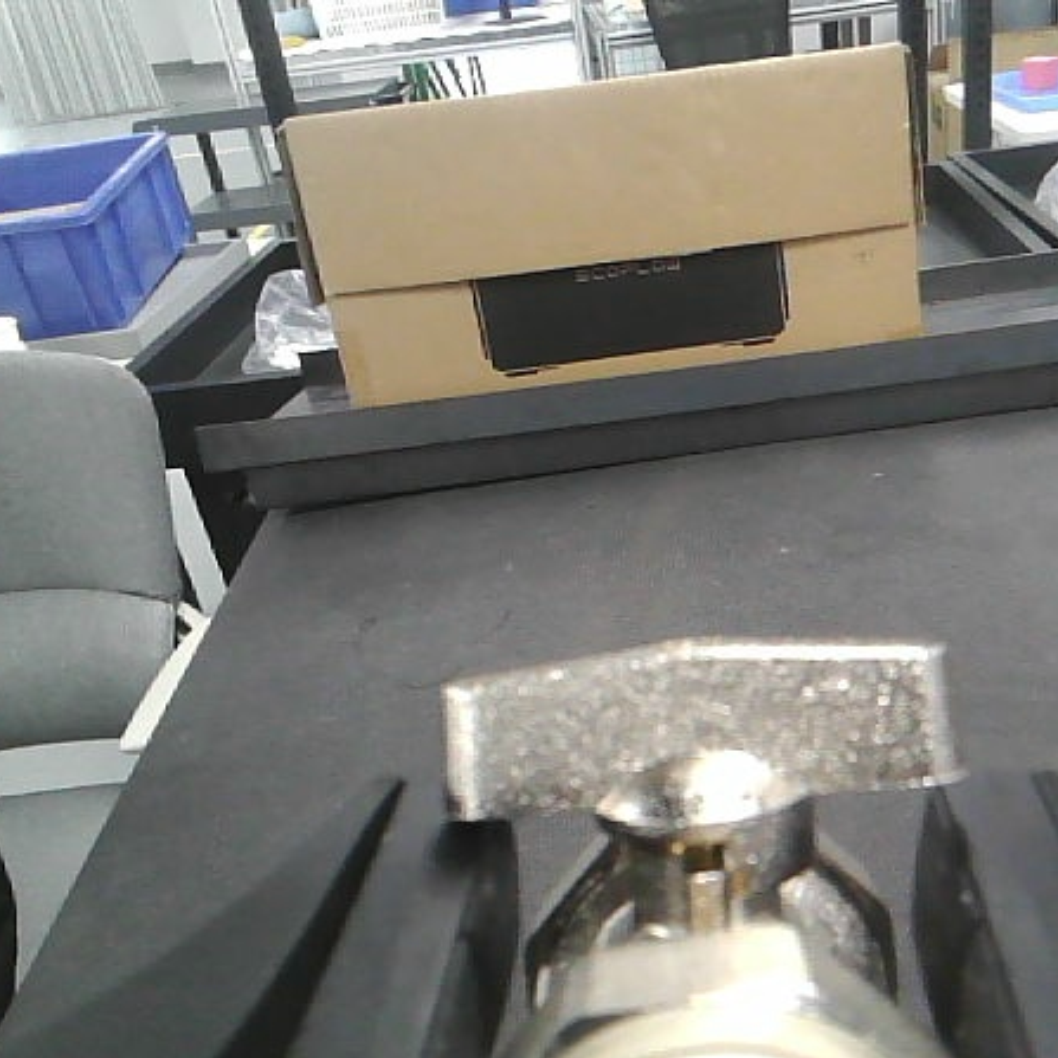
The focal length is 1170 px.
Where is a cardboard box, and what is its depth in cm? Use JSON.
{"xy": [711, 214], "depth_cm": 90.3}
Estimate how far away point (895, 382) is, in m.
0.95
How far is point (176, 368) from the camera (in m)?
1.50
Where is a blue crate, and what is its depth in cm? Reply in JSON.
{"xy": [79, 226], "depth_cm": 141.6}
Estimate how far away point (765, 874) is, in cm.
9.4
